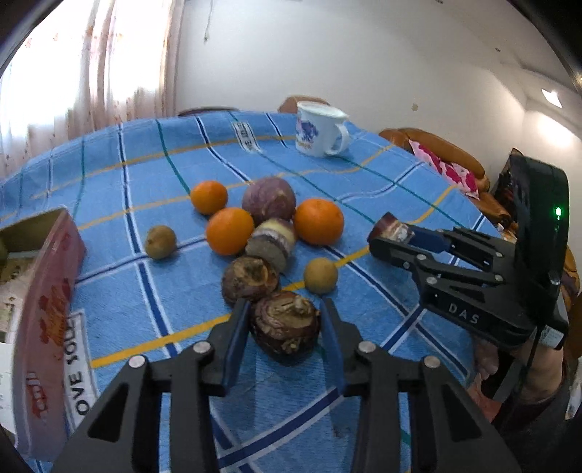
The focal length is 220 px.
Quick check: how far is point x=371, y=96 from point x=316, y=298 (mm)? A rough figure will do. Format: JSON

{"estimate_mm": 2779}

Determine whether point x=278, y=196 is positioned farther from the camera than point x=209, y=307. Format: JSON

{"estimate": true}

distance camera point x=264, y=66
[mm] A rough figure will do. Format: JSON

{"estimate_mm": 1760}

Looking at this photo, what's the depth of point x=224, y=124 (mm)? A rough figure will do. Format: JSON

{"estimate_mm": 367}

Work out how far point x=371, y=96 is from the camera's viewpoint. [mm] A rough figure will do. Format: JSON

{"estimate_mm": 2010}

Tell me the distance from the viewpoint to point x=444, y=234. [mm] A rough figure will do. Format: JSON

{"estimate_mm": 159}

